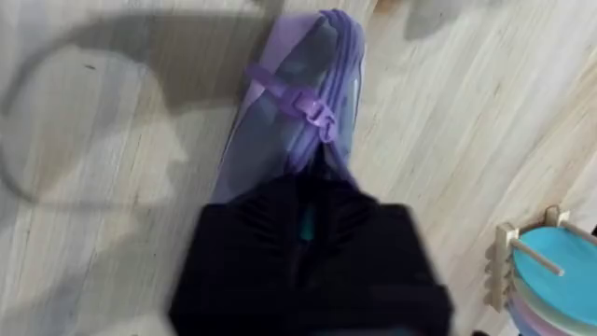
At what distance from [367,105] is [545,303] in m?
0.259

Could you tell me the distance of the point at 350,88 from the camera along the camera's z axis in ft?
0.627

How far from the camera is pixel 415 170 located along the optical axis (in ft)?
1.066

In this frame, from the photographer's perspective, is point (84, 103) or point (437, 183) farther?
point (437, 183)

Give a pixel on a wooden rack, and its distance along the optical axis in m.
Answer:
[560, 271], 0.329 m

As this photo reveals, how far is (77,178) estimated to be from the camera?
24.6cm

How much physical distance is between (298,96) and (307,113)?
1.2 centimetres

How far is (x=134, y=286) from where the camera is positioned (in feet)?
0.953

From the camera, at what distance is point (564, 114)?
0.350m

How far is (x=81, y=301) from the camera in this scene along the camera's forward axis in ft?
0.928

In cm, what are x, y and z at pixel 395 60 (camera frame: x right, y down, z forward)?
(7.5, -8.4, 27.7)

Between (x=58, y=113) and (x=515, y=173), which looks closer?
(x=58, y=113)

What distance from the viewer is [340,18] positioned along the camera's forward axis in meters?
0.208

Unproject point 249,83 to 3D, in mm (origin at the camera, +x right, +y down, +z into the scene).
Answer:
(-39, -59, 253)

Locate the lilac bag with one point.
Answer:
(298,111)

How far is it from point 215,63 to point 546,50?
0.296 meters

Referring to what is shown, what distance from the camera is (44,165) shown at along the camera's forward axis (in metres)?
0.237

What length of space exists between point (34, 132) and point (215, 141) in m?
0.117

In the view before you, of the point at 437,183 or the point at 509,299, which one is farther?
the point at 509,299
